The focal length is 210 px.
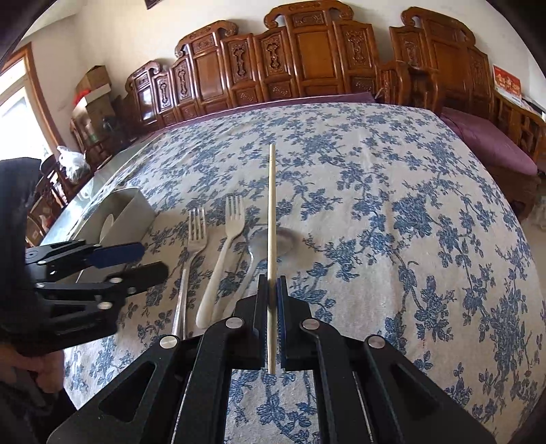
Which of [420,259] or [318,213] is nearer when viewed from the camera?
[420,259]

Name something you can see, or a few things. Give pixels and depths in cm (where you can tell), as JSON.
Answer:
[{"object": "steel fork", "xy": [195, 239], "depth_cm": 24.2}, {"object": "steel spoon", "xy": [280, 241]}, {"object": "white plastic fork", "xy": [222, 260], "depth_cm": 20.6}, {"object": "pale chopstick", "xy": [272, 212], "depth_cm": 15.7}, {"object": "floral tabletop", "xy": [392, 212], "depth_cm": 20.4}]

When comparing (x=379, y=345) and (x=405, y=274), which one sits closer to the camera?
(x=379, y=345)

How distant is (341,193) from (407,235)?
3.73 inches

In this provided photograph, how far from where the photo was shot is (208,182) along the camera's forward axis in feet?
1.08

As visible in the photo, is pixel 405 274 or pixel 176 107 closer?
pixel 405 274

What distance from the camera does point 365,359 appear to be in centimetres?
6.1

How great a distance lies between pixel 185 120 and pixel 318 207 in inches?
61.43

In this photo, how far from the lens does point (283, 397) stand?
11.5 cm

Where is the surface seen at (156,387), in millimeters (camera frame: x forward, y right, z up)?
(44, -36, -48)

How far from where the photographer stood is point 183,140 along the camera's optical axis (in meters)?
0.55

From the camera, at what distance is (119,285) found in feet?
0.35

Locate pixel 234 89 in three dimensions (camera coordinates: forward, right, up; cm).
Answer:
(112.0, -23.7, 90.3)

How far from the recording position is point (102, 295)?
0.09 m

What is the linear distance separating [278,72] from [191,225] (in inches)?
46.43

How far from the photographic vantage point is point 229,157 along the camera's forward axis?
375 mm

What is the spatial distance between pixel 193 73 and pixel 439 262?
1653 millimetres

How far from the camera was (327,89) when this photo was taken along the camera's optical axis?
963mm
